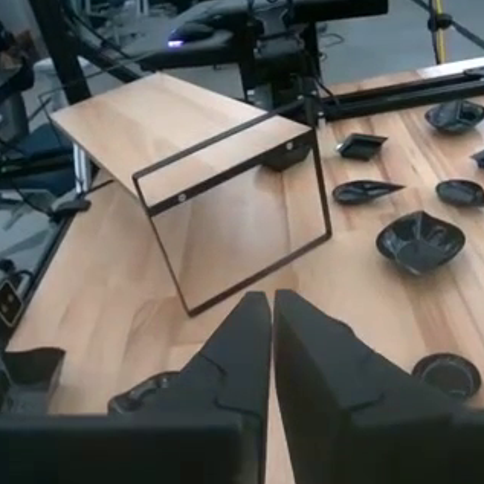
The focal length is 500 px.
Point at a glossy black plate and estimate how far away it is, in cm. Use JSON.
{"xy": [420, 240], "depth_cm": 52.7}
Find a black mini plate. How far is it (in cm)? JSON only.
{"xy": [359, 147], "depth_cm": 75.8}
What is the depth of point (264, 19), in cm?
99.4
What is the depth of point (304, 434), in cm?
7.9
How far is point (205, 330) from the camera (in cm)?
51.8
